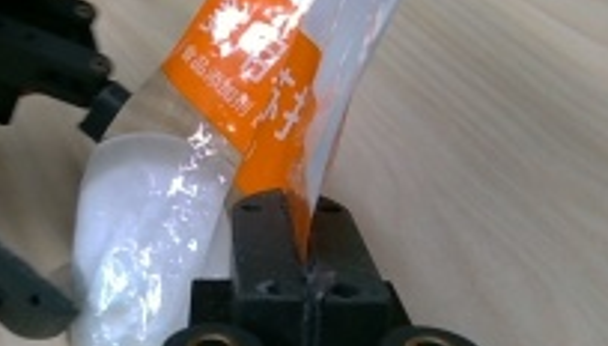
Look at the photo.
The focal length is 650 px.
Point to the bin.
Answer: bin not found
